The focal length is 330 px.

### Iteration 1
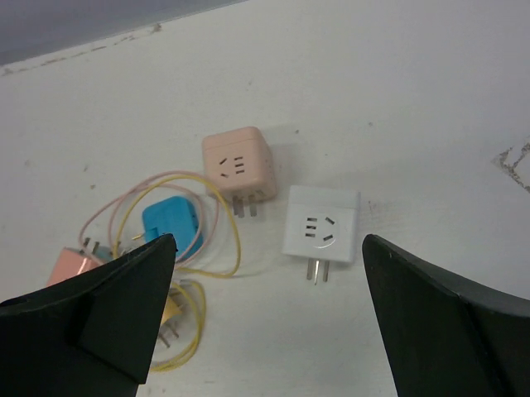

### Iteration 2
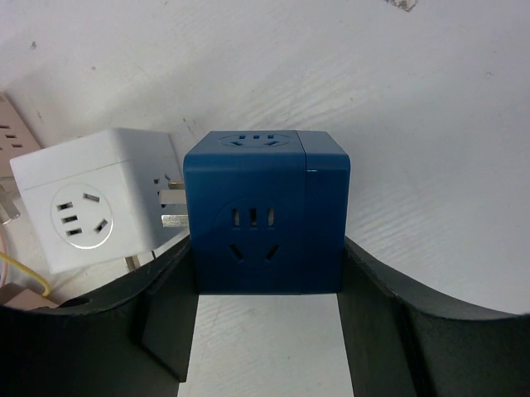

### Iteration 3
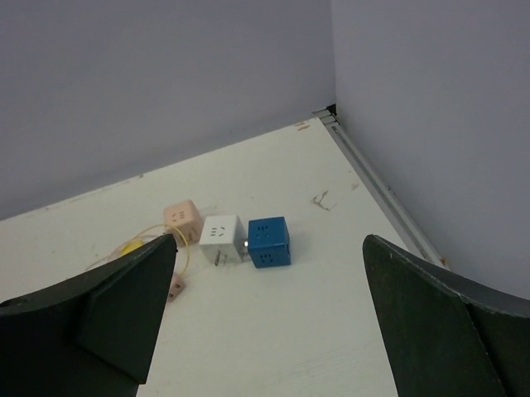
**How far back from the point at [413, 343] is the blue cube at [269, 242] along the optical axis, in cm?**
40

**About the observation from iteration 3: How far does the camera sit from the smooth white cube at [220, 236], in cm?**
52

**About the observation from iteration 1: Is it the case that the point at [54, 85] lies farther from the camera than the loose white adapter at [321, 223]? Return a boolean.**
True

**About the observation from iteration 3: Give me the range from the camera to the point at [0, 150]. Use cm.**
68

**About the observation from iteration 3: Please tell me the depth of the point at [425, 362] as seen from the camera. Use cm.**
9

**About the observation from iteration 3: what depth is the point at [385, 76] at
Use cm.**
54

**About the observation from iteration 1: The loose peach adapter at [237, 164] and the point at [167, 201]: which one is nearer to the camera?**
loose peach adapter at [237, 164]

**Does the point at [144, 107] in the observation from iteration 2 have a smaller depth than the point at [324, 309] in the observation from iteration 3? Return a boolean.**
True

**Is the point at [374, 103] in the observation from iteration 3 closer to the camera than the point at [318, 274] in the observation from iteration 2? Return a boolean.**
False

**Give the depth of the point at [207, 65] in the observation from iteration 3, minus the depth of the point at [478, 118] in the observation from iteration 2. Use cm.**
49

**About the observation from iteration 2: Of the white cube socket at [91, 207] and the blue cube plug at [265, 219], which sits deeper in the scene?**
white cube socket

